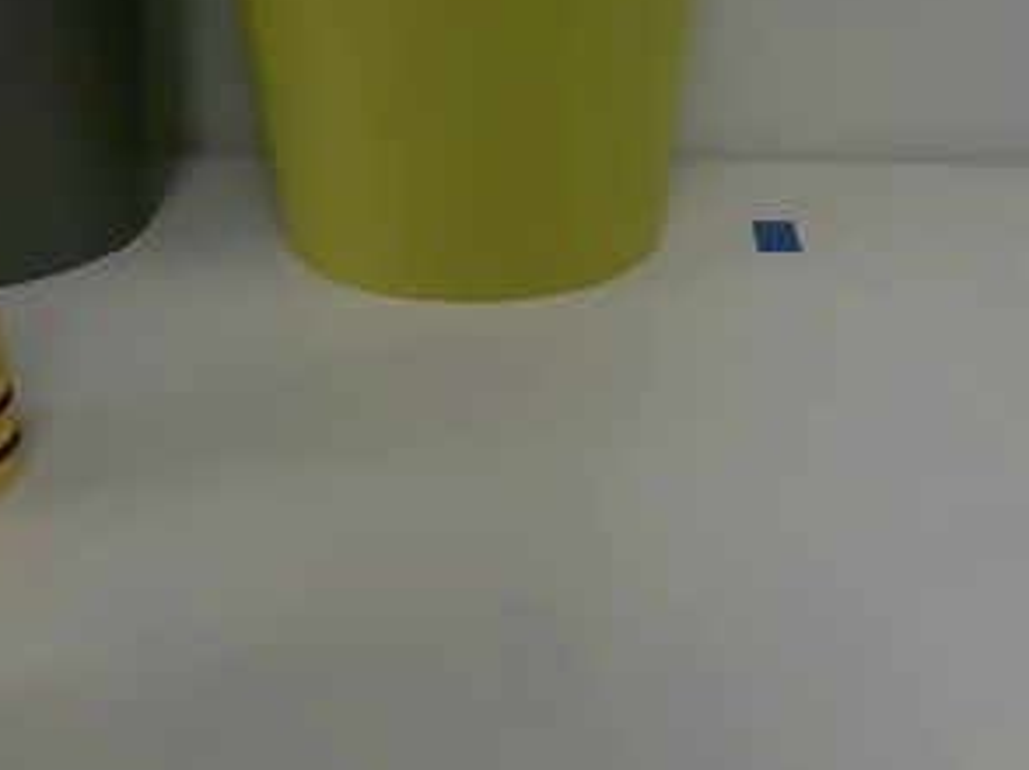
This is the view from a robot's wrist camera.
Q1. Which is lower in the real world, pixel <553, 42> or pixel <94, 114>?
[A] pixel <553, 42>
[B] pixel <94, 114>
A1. [B]

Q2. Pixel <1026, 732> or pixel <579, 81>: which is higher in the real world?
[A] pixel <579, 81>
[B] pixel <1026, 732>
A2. [A]

